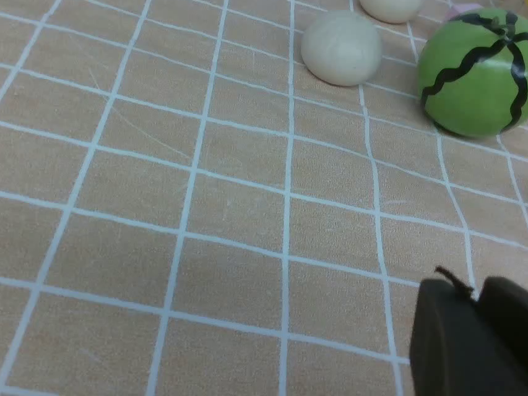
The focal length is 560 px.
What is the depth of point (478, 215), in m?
0.306
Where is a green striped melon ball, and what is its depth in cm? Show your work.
Location: (484, 67)
Opposite edges: (485, 8), (485, 137)
Span in the image = 137 - 8 = 129 px
True span ≈ 7.3 cm
Depth = focal length · true span / span in the image = 560 · 7.3 / 129 = 31.7 cm
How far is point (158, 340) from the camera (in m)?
0.206
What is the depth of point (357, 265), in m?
0.258
